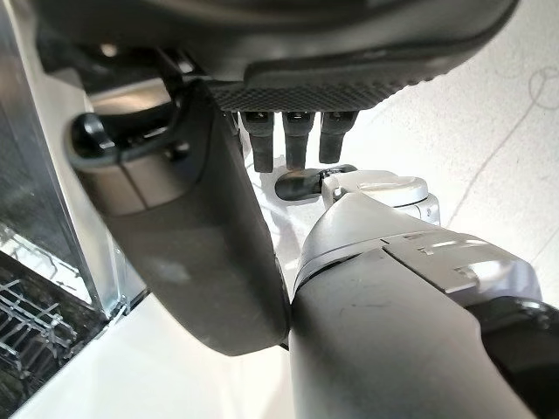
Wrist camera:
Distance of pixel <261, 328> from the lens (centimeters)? 8.4
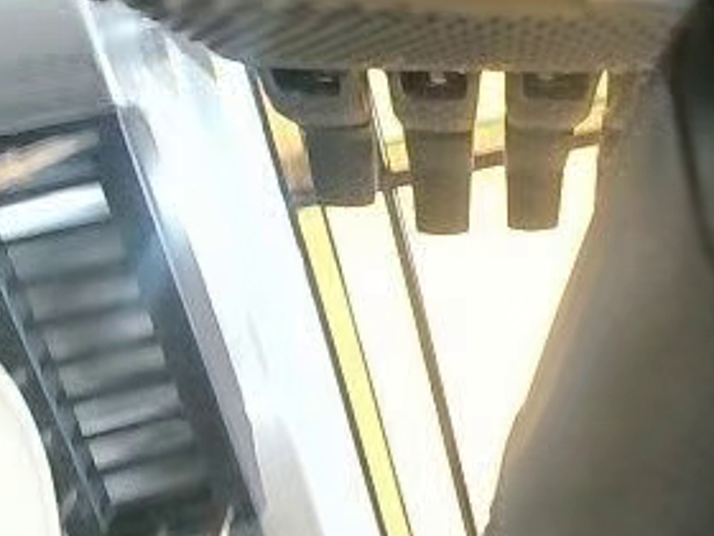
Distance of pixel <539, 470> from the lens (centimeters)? 6.7
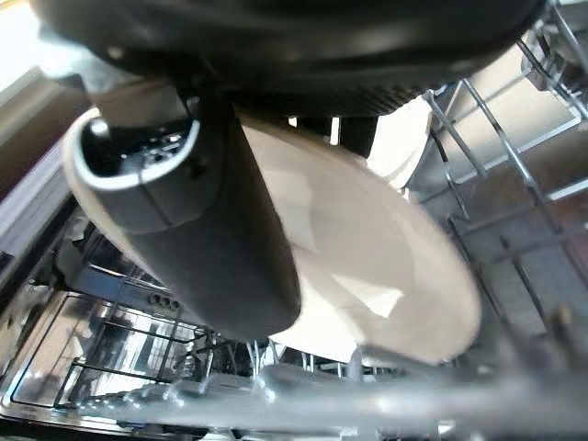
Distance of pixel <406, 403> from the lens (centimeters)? 12.1
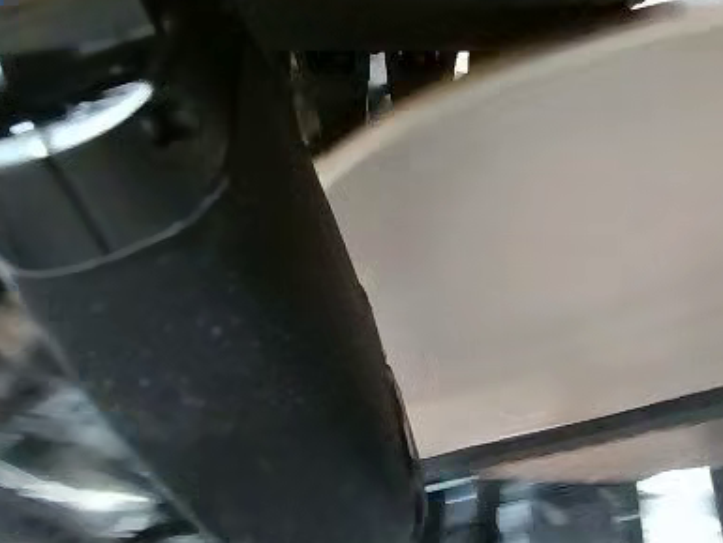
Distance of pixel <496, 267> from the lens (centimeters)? 12.3
